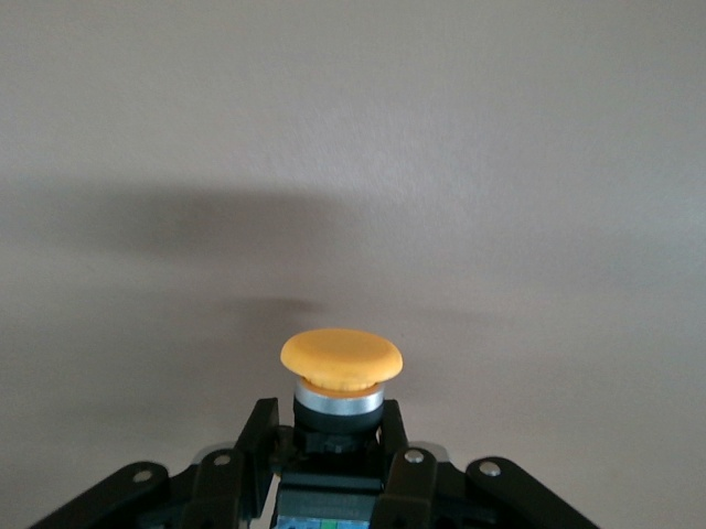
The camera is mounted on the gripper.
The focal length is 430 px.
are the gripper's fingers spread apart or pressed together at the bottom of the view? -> they're spread apart, angling out to either side.
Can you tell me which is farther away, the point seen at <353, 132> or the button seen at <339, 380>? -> The point seen at <353, 132>.
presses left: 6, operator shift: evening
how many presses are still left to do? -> 6 presses
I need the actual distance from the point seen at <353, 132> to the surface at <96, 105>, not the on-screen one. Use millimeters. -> 112 mm.
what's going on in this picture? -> a black gripper is at the bottom of the view by a round yellow-orange push button with a silver ring, against a plain grey surface with soft shadows.
